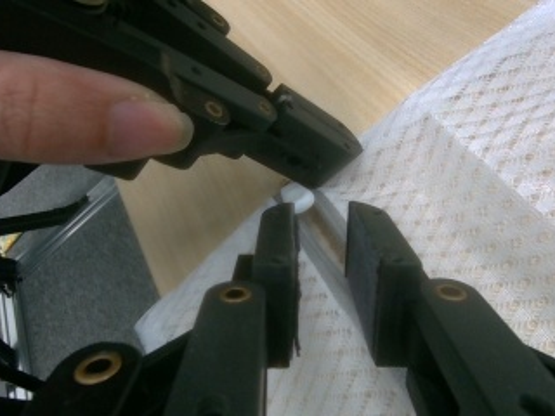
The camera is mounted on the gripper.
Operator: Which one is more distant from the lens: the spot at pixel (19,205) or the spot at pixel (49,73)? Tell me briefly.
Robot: It would be the spot at pixel (19,205).
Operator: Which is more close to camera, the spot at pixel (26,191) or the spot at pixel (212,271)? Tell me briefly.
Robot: The spot at pixel (212,271), by the look of it.
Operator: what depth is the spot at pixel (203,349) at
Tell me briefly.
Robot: About 5.6 centimeters from the camera.
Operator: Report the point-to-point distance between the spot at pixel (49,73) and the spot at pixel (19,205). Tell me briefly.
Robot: Roughly 154.9 centimeters.
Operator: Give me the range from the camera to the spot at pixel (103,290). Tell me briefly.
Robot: The depth is 104.1 centimeters.
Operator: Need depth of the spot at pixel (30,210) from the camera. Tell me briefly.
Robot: Looks like 131.7 centimeters.
